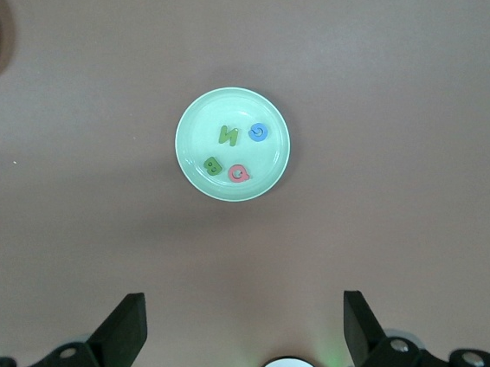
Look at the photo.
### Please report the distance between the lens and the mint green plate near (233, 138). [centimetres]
About 59.4 centimetres

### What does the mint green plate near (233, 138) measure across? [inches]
About 7.7 inches

